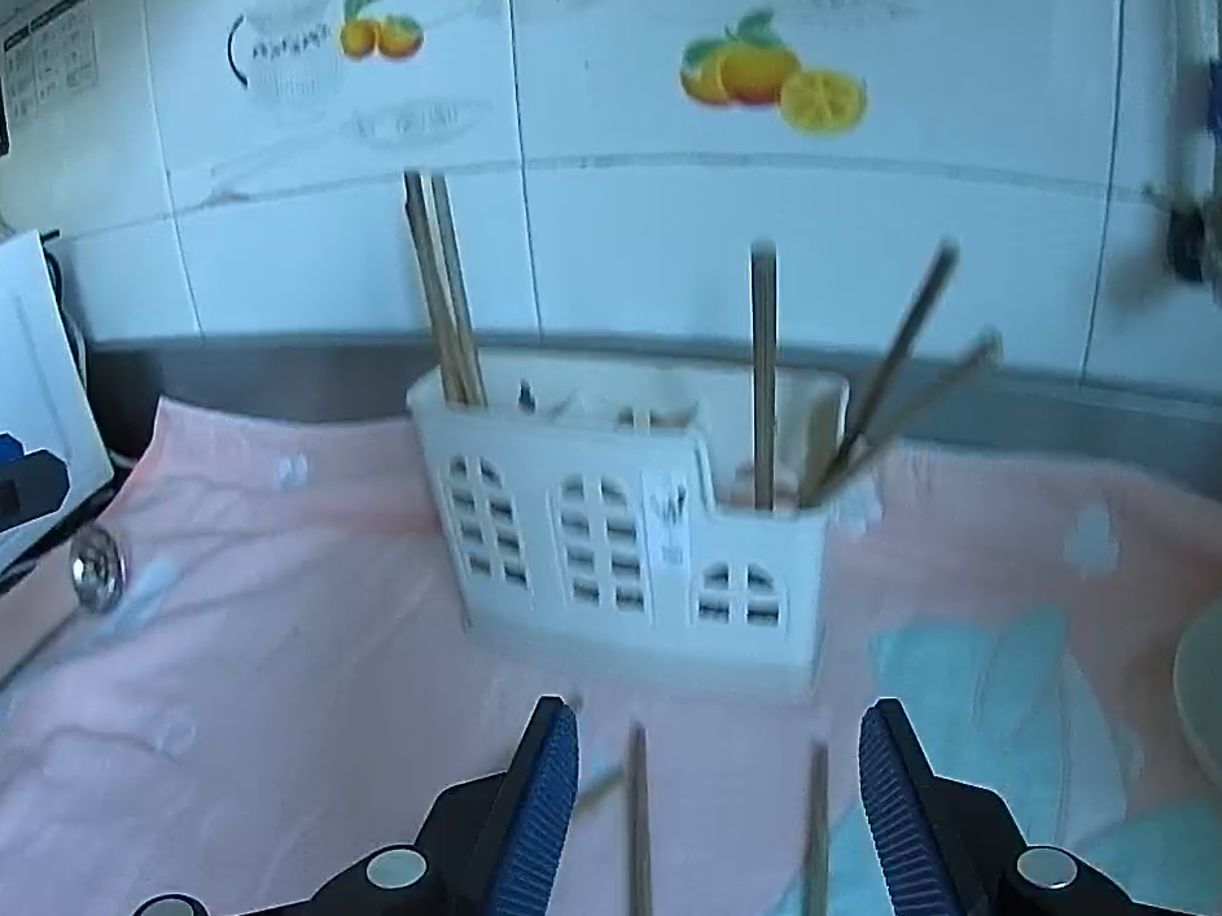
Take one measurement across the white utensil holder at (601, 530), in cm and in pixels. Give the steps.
Actual size ≈ 15.2 cm
Opposite edges: (597, 670), (631, 361)
Size in pixels = sqrt((631 - 597)^2 + (670 - 361)^2) = 311 px
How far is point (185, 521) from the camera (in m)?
0.513
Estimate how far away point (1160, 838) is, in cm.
29.1
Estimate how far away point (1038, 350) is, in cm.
41.7
